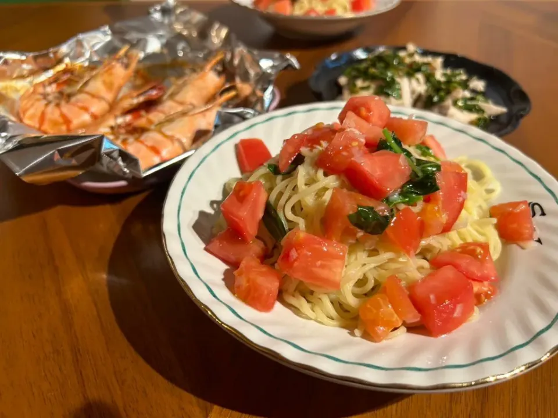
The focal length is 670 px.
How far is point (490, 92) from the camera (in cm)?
48.6
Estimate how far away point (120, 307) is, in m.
0.36
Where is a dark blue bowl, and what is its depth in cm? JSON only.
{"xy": [483, 71], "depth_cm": 50.3}
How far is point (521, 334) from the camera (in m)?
0.30
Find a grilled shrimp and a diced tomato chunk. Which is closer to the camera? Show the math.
Grilled shrimp: at (77, 97), depth ≈ 48.7 cm
Diced tomato chunk: at (443, 300), depth ≈ 31.3 cm
Comparison: 31.3 < 48.7
Closer: diced tomato chunk
